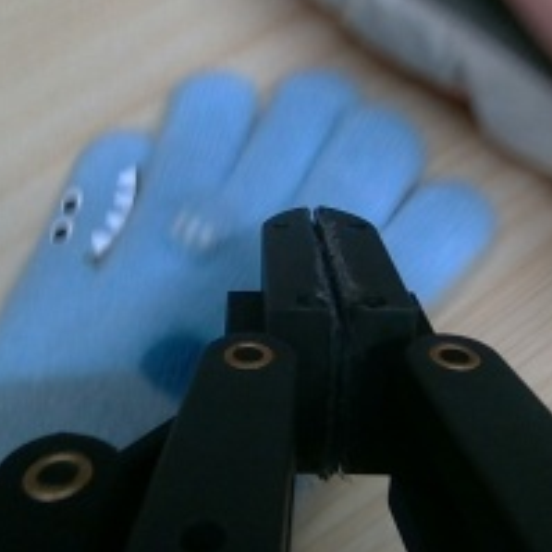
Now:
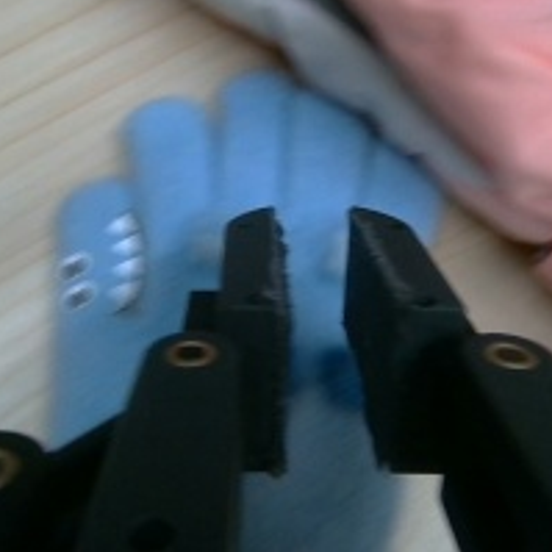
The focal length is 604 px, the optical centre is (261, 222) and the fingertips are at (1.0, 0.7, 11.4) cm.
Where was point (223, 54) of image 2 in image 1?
[385, 98]
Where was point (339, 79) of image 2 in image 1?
[538, 139]
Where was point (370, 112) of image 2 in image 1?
out of view
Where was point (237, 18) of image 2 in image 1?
[414, 65]
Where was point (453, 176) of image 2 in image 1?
out of view
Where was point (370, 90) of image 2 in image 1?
out of view
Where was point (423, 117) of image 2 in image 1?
out of view
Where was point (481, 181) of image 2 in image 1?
out of view
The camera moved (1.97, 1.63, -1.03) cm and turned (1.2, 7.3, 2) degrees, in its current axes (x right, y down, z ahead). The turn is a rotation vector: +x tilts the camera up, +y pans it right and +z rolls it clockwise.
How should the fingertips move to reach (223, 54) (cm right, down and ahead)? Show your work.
In image 1: (385, 98)
Lens distortion: small
Without the rotation = (385, 98) rotated by (-1.2, -7.3, -2) degrees = (302, 110)
Parallax in x = 302 - 223 = 79 px
Pixels from centre = 302 - 261 = 41 px
Depth = (focal length * move right - pixels from centre * move ahead) / parallax = (604 * 1.97 - 41 * (-1.03)) / 79 = (1189.88 - (-42.23)) / 79 = 1232.11 / 79 = 15.6 cm
Right of the camera = (x - centre x) * depth / focal length = (223 - 261) * 15.6 / 604 = -1.0 cm
Down from the camera = (y - centre y) * depth / focal length = (54 - 222) * 15.6 / 604 = -4.3 cm
Offset = (right, down, depth) - fingertips = (-1.0, -4.3, 15.6) - (1.0, 0.7, 11.4) = (-2.0, -5.0, 4.2) cm
Between the fingers? no
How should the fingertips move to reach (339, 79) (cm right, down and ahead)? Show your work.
In image 1: (538, 139)
Lens distortion: small
Without the rotation = (538, 139) rotated by (-1.2, -7.3, -2) degrees = (446, 148)
Parallax in x = 446 - 339 = 107 px
Pixels from centre = 446 - 261 = 185 px
Depth = (focal length * move right - pixels from centre * move ahead) / parallax = (604 * 1.97 - 185 * (-1.03)) / 107 = (1189.88 - (-190.55)) / 107 = 1380.43 / 107 = 12.9 cm
Right of the camera = (x - centre x) * depth / focal length = (339 - 261) * 12.9 / 604 = 1.7 cm
Down from the camera = (y - centre y) * depth / focal length = (79 - 222) * 12.9 / 604 = -3.1 cm
Offset = (right, down, depth) - fingertips = (1.7, -3.1, 12.9) - (1.0, 0.7, 11.4) = (0.7, -3.8, 1.5) cm
Between the fingers? no
